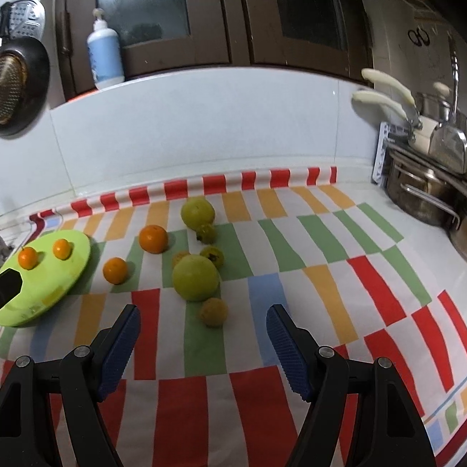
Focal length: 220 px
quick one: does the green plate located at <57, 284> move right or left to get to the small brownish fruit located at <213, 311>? Right
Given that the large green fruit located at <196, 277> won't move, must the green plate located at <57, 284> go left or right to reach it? Right
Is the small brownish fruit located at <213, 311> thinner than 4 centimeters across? Yep
